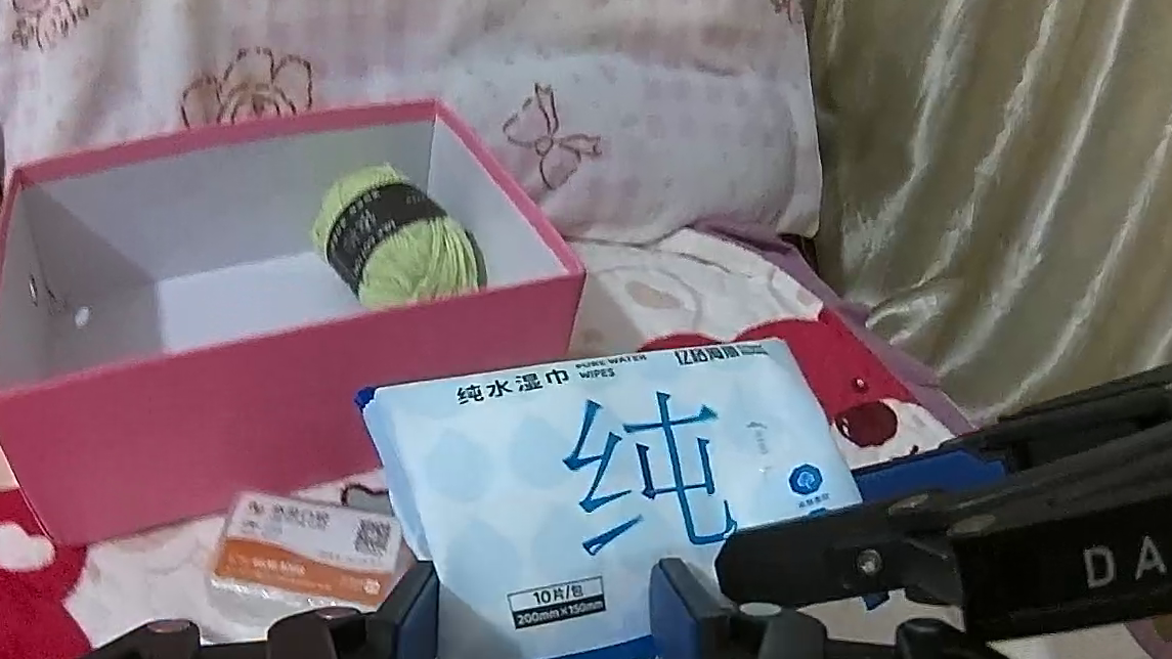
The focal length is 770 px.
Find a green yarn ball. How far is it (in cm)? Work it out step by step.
Pixel: (402, 243)
Opposite edges: (347, 285), (441, 208)
Span in the image = √((441 - 347)² + (285 - 208)²) = 122 px
Actual span ≈ 7.3 cm
Depth = focal length · actual span / span in the image = 770 · 7.3 / 122 = 46.1 cm
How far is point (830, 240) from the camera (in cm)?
91.8
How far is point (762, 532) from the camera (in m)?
0.136
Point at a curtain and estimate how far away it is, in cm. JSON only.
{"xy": [1095, 75], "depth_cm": 52.6}
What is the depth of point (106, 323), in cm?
43.6
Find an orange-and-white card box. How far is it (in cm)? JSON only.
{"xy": [306, 551], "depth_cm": 32.5}
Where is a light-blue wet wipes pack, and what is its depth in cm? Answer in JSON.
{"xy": [614, 474], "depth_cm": 16.1}
